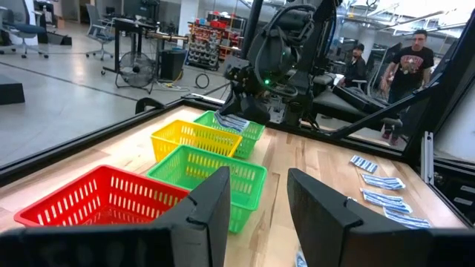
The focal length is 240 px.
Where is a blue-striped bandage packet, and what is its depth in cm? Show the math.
Location: (391, 202)
Edges: (363, 194), (409, 207)
Span in pixels = √((409 − 363)² + (207 − 194)²) = 48 px
True span ≈ 9.3 cm
Distance from the camera = focal length × true span / span in pixels = 240 × 9.3 / 48 = 46.5 cm
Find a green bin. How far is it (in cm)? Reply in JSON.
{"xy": [190, 163], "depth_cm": 42.9}
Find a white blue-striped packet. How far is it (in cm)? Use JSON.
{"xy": [365, 164], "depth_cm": 64.1}
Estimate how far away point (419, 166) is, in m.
0.69
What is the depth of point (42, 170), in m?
0.39
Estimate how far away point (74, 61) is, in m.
3.81
